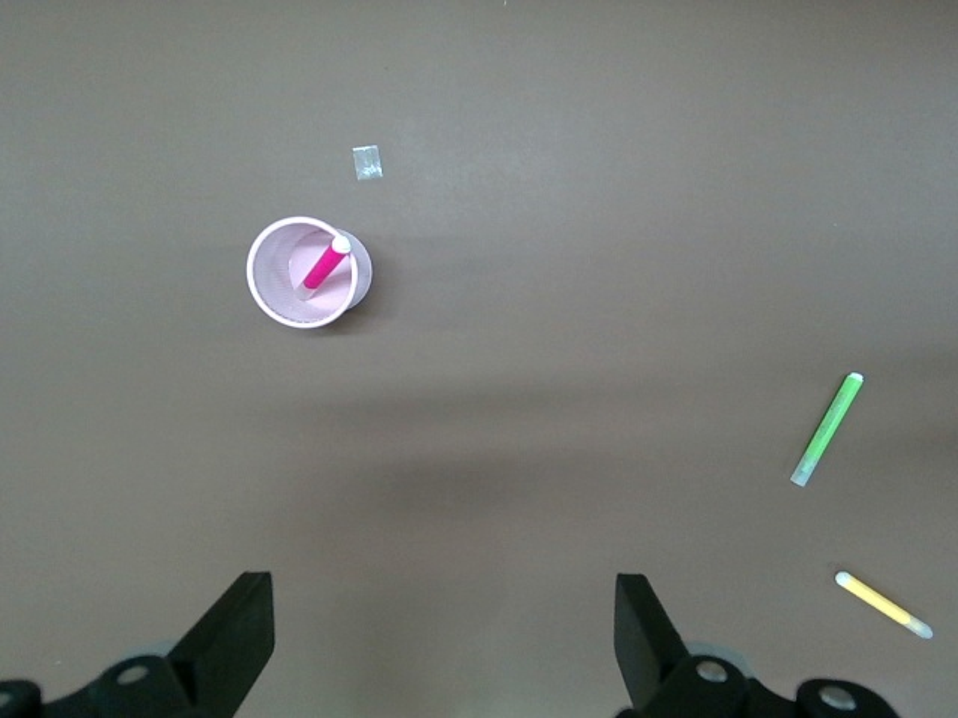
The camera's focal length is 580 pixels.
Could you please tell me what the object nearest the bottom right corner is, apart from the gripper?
It is a yellow marker.
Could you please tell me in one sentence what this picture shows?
A robot gripper's two black fingers are seen above a plain grey surface holding a white cup with a pink marker in it, a green marker, a yellow marker and a small shiny square patch.
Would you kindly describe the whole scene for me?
The view looks down on a plain grey surface, with two black gripper fingers reaching in from the bottom edge. A pale round cup with a pink marker inside stands on the left, near a small shiny square patch. A green marker and a yellow marker lie loose on the right.
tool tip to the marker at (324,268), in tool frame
left 13.0 centimeters / up 11.7 centimeters / forward 35.6 centimeters
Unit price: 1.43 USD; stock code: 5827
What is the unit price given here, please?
The unit price is 1.43 USD.
